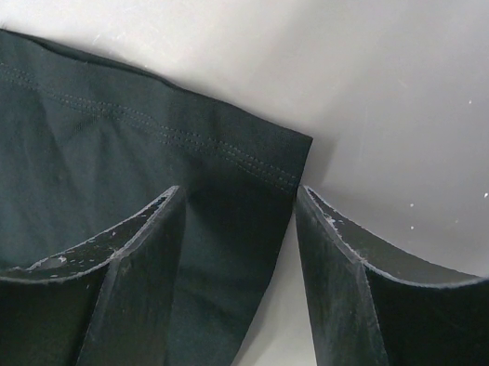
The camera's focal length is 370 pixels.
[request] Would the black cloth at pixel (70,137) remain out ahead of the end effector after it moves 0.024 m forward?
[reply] yes
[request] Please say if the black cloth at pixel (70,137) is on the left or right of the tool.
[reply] left
